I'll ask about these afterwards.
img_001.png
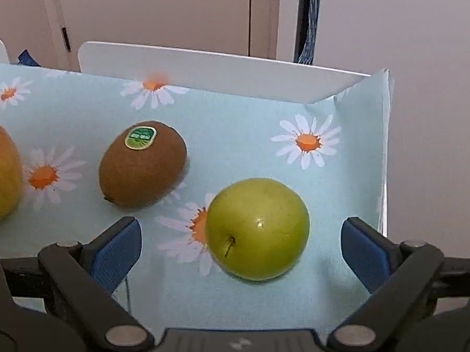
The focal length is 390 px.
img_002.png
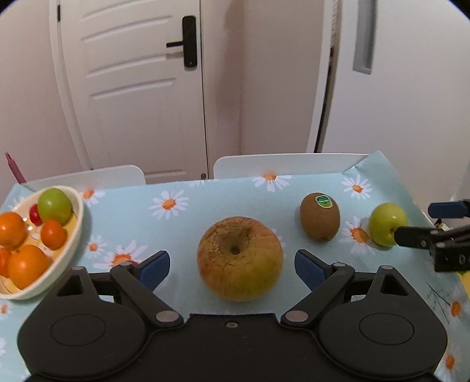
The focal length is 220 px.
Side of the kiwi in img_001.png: left.
